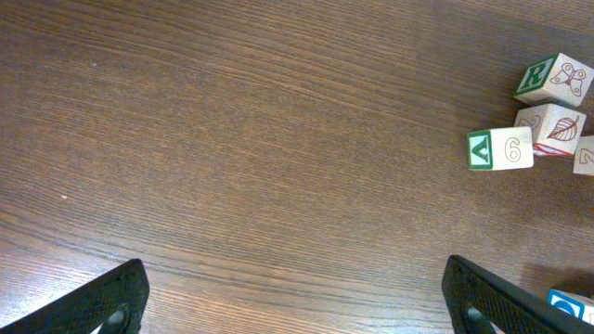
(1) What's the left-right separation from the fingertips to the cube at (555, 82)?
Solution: Around 18.9 centimeters to the right.
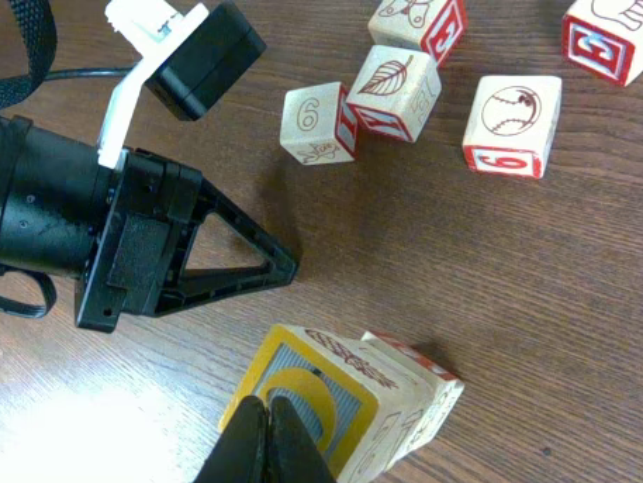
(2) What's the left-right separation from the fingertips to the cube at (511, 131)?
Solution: Around 9.6 centimeters to the right.
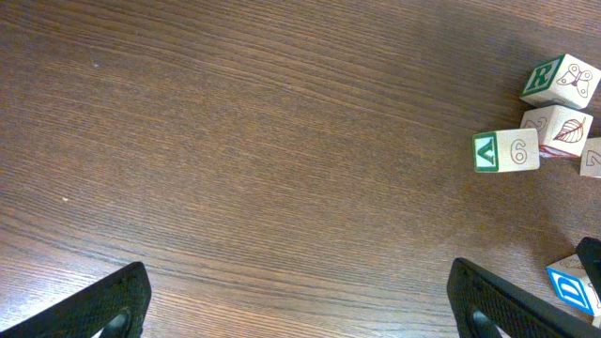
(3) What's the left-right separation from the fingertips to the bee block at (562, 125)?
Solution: Around 18.9 centimeters to the right.
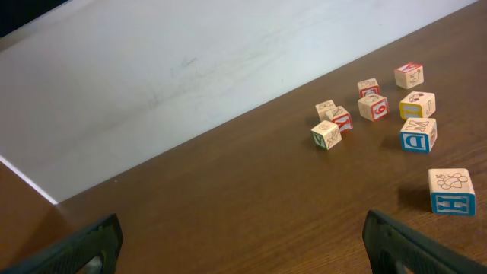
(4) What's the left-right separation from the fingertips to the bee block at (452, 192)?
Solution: Around 18.4 centimeters to the right.
